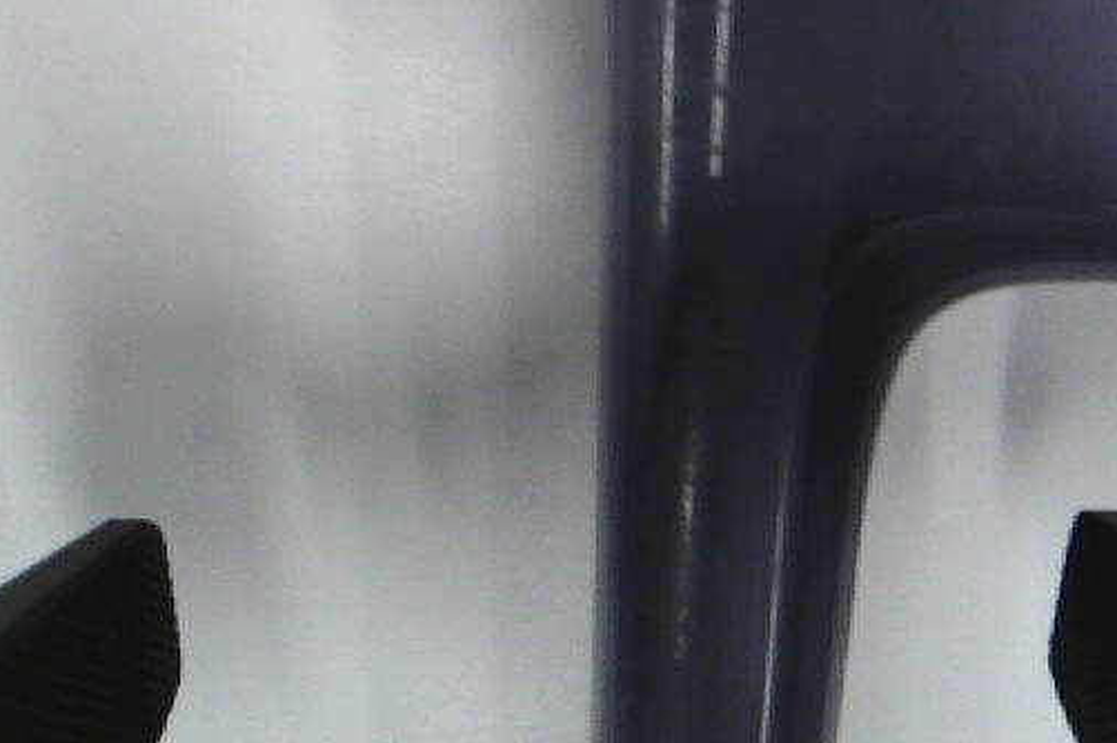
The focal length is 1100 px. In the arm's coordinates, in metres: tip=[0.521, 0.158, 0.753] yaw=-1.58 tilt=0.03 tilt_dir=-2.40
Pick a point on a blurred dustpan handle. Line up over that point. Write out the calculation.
Blurred dustpan handle: at (715, 490)
Where the gripper would land: (607, 428)
Offset right in the picture ≈ 0.015 m
Offset up in the picture ≈ -0.009 m
Picture right, in the arm's axes = (cos(yaw), sin(yaw)) = (cos(-1.58), sin(-1.58)) = (-0.009, -1.000)
Picture up, in the arm's axes = (-sin(yaw), cos(yaw)) = (1.000, -0.009)
Move = offset right × picture right + offset up × picture up = 0.015 × (-0.009, -1.000) + (-0.009) × (1.000, -0.009) = (-0.009, -0.015) m
Goal = tip + move = (0.521, 0.158) + (-0.009, -0.015) = (0.512, 0.143) m
Distance to move = √((-0.009)² + (-0.015)²) = 0.017 m
Lined up already (within 0.02 m)? 0.017 < 0.02, so yes
